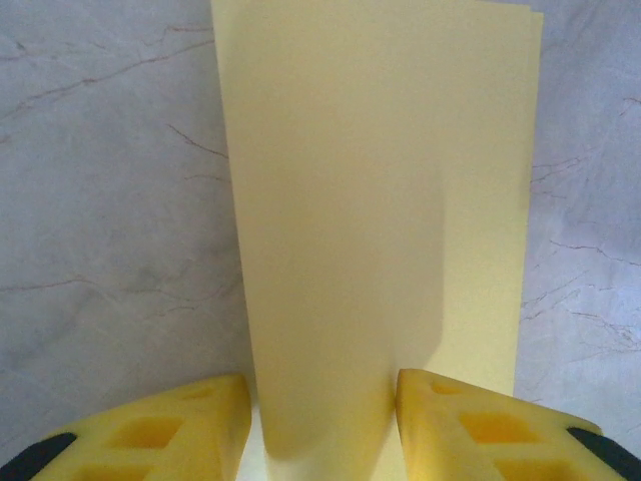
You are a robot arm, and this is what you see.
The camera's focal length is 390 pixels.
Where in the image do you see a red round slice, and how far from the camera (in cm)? I don't see a red round slice.
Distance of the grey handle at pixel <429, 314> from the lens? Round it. There isn't a grey handle in this view.
